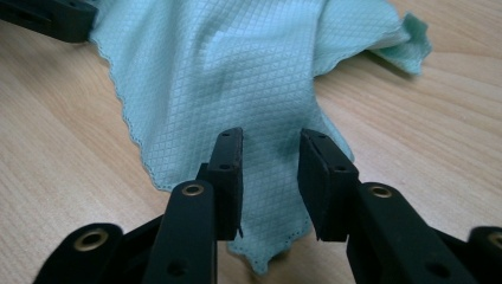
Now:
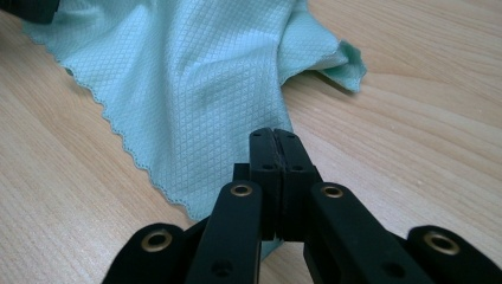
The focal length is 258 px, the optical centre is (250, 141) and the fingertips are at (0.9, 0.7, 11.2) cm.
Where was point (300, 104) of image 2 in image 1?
[352, 90]
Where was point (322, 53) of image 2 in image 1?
[383, 30]
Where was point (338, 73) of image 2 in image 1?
[393, 53]
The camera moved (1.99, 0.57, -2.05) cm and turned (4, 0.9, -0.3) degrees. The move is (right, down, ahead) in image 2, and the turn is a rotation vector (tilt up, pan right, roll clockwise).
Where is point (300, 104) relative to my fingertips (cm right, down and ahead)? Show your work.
Match in image 1: (352, 90)
Lens distortion: small
Without the rotation = (352, 90) rotated by (-4, -0.9, 0.3) degrees = (346, 109)
Parallax in x = 346 - 300 = 46 px
Pixels from centre = 346 - 250 = 96 px
Depth = (focal length * move right - pixels from centre * move ahead) / parallax = (258 * 1.99 - 96 * (-2.05)) / 46 = (513.42 - (-196.8)) / 46 = 710.22 / 46 = 15.4 cm
Right of the camera = (x - centre x) * depth / focal length = (300 - 250) * 15.4 / 258 = 3.0 cm
Down from the camera = (y - centre y) * depth / focal length = (104 - 141) * 15.4 / 258 = -2.2 cm
From the fingertips = (right, down, depth) - fingertips = (3.0, -2.2, 15.4) - (0.9, 0.7, 11.2) = (2.1, -2.9, 4.2) cm
Between the fingers? no
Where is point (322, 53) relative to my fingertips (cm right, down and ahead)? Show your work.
Match in image 1: (383, 30)
Lens distortion: small
Without the rotation = (383, 30) rotated by (-4, -0.9, 0.3) degrees = (375, 52)
Parallax in x = 375 - 322 = 53 px
Pixels from centre = 375 - 250 = 125 px
Depth = (focal length * move right - pixels from centre * move ahead) / parallax = (258 * 1.99 - 125 * (-2.05)) / 53 = (513.42 - (-256.25)) / 53 = 769.67 / 53 = 14.5 cm
Right of the camera = (x - centre x) * depth / focal length = (322 - 250) * 14.5 / 258 = 4.0 cm
Down from the camera = (y - centre y) * depth / focal length = (53 - 141) * 14.5 / 258 = -4.9 cm
From the fingertips = (right, down, depth) - fingertips = (4.0, -4.9, 14.5) - (0.9, 0.7, 11.2) = (3.1, -5.6, 3.3) cm
Between the fingers? no
